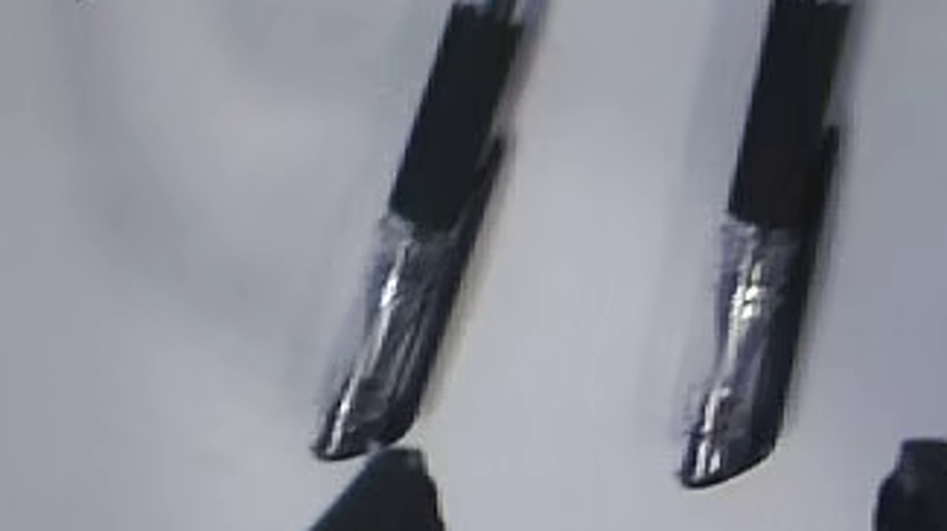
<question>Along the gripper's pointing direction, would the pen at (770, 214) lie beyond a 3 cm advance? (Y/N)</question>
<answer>Y</answer>
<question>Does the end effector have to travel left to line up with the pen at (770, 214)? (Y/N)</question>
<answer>N</answer>
